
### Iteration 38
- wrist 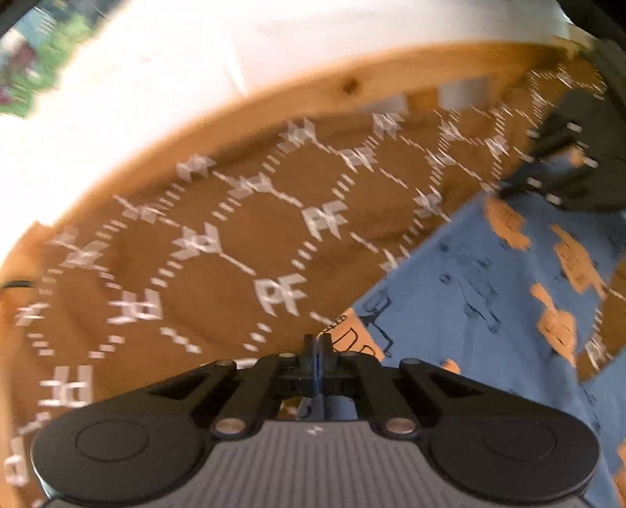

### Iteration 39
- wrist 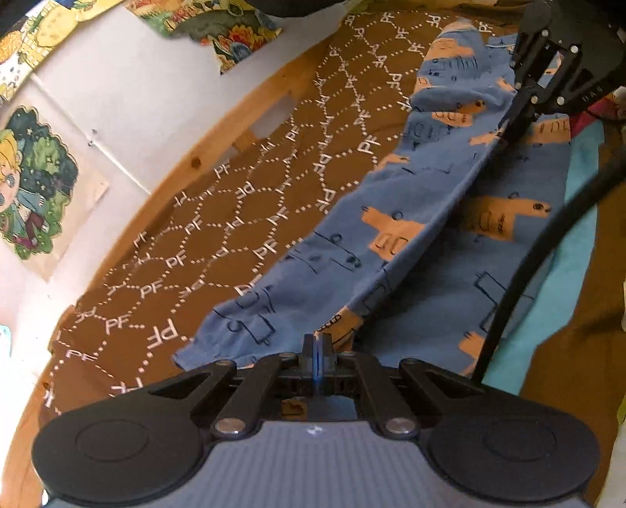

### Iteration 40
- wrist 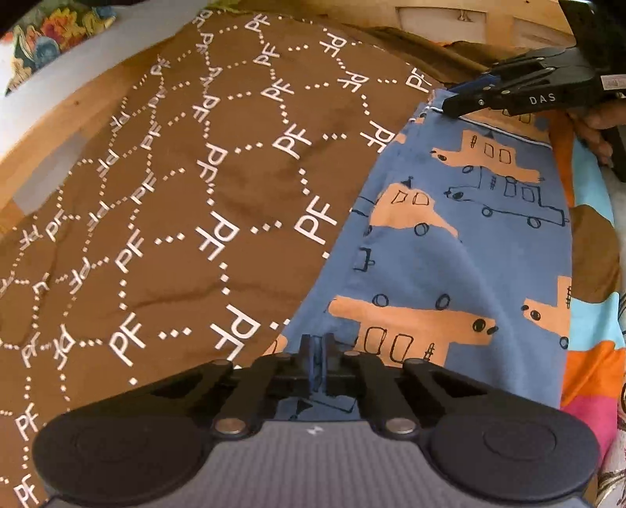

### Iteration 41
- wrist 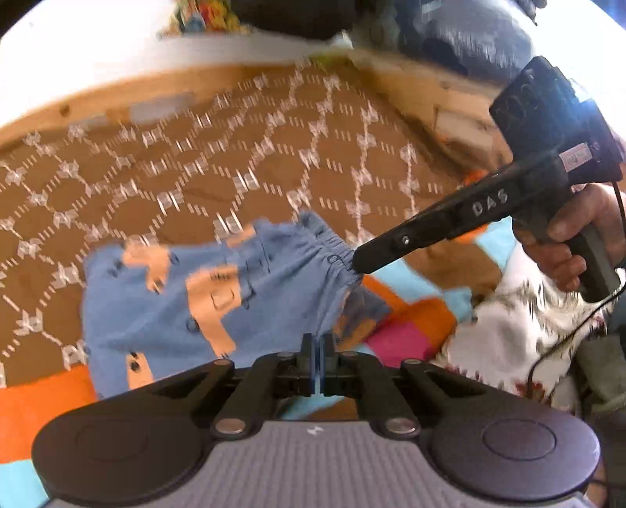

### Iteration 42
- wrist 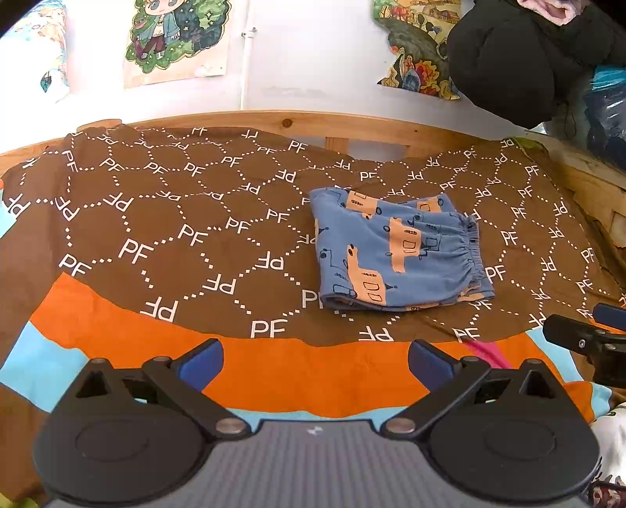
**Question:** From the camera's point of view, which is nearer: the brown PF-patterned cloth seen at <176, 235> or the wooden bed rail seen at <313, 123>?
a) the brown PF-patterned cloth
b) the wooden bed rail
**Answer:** a

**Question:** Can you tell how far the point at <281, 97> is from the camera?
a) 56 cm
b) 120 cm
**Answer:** a

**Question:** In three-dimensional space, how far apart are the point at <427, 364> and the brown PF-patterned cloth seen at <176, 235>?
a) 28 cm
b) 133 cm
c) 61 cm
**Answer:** a

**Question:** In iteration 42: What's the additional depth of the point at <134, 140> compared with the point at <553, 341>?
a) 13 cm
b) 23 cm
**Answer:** b

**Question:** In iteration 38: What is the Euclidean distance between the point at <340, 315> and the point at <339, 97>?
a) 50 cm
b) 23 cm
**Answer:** b

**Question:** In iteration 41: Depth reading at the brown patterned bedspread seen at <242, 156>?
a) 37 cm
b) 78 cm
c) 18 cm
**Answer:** a

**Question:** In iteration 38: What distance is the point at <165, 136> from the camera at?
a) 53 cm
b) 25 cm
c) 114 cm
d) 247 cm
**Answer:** b

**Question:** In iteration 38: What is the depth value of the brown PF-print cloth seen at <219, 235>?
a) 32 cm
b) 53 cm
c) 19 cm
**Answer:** c

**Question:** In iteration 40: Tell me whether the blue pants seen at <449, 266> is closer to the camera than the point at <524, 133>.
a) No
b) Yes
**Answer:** b

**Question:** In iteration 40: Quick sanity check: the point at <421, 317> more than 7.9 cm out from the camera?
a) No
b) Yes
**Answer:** b

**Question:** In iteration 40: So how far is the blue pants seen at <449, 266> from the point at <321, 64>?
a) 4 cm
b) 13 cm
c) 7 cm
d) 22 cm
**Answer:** d

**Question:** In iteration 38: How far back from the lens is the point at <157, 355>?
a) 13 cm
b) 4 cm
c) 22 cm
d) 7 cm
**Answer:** a

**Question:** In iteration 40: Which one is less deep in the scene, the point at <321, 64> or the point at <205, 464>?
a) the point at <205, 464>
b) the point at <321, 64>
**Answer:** a

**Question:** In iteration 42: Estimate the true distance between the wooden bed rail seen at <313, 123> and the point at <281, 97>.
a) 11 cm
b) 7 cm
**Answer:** a

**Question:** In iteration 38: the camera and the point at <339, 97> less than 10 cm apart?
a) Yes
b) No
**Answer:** b

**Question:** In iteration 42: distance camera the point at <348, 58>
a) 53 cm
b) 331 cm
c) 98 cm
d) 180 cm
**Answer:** a

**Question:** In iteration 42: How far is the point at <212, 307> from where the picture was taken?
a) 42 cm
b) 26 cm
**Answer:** b

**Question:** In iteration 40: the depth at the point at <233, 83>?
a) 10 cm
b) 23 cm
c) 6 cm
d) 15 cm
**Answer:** b

